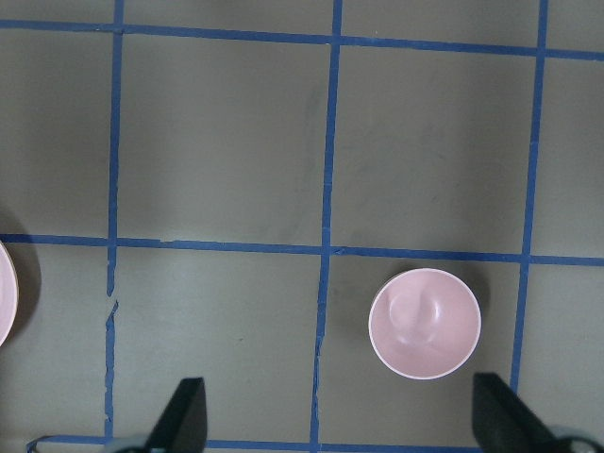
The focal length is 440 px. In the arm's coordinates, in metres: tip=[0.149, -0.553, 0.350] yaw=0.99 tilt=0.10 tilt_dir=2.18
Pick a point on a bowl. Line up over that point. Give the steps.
Bowl: pixel (425, 316)
Where the gripper would land: (306, 275)
Error right in the image ~ 0.137 m
Error up in the image ~ -0.051 m
Image right, in the arm's axes = (cos(yaw), sin(yaw)) = (cos(0.99), sin(0.99)) = (0.549, 0.836)
Image up, in the arm's axes = (-sin(yaw), cos(yaw)) = (-0.836, 0.549)
Move = error right * image right + error up * image up = 0.137 * (0.549, 0.836) + (-0.051) * (-0.836, 0.549) = (0.118, 0.087) m
New position = tip + move = (0.149, -0.553) + (0.118, 0.087) = (0.267, -0.466) m
Length of the move = sqrt(0.118**2 + 0.087**2) = 0.147 m
Lined up before the move (within 0.02 m)? 0.147 >= 0.02, so no
